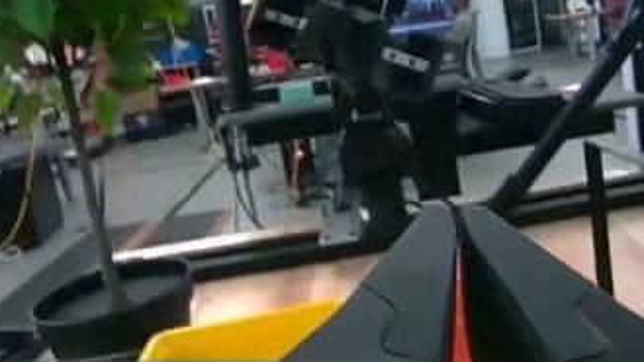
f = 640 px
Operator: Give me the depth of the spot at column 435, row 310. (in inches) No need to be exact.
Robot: 3 in
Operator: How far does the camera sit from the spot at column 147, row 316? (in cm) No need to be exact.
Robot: 51 cm
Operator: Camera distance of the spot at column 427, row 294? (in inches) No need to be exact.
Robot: 3 in
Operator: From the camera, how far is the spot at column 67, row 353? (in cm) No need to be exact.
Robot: 52 cm
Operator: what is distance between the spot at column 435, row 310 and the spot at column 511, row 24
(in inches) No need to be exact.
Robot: 160 in
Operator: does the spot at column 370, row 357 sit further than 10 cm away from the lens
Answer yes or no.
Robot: No
